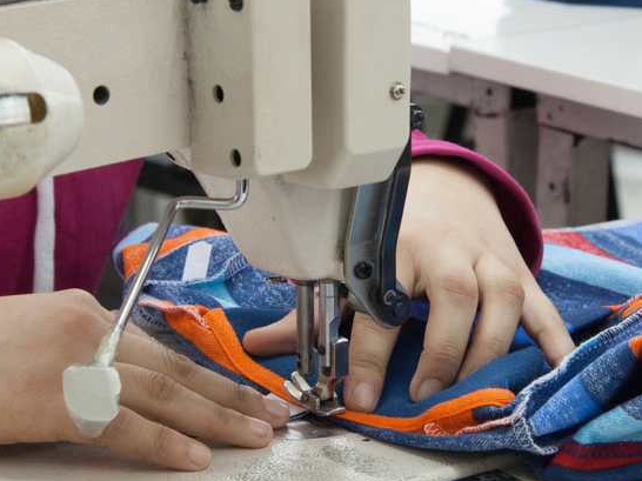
camera range to the metal lever rod at (98, 371) (centimetres): 72.8
distance between the metal lever rod at (98, 371) and the point at (473, 306) (centimetres): 26.3
depth reading for the point at (473, 306) (centimetres): 93.6
the point at (122, 455) z distance from camera (centimetres): 86.3
